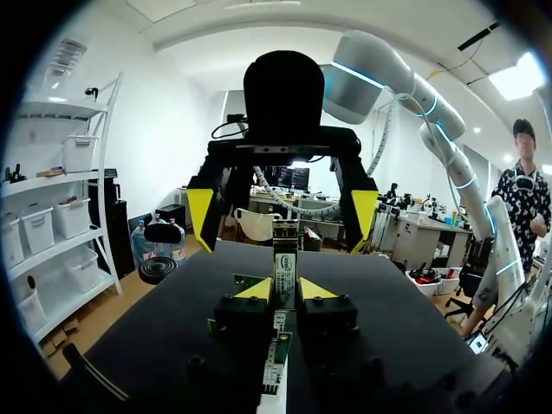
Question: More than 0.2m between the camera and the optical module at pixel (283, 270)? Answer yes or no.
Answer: no

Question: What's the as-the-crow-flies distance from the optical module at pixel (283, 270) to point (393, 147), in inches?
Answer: 131.0

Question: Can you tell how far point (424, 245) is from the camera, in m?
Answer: 1.421

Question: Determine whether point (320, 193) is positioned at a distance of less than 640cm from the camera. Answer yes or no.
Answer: yes

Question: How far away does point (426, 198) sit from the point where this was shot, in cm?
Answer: 241.1

